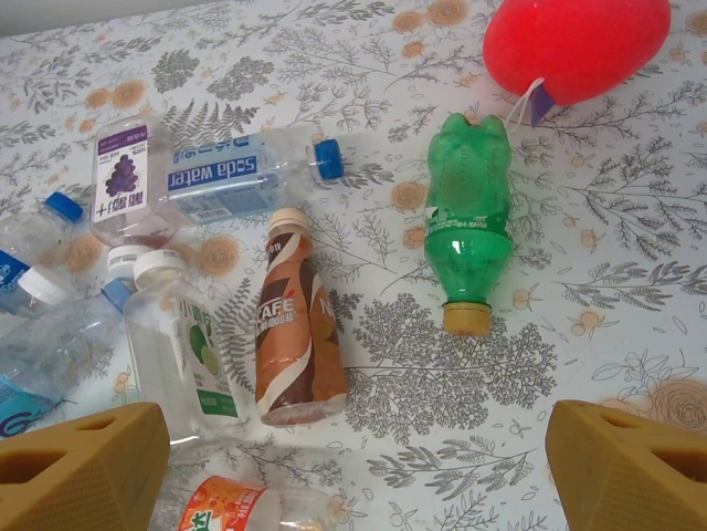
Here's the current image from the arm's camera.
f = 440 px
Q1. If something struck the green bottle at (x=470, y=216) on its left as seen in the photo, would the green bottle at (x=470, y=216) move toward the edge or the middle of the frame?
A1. the edge

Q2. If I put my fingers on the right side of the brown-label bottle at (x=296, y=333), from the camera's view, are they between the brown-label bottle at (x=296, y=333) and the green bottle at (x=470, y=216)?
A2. yes

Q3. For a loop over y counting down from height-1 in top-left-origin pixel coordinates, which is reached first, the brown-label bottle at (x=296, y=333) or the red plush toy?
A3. the brown-label bottle

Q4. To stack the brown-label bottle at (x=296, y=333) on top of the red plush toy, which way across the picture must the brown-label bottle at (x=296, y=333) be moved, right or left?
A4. right

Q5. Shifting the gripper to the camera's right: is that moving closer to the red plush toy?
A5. yes

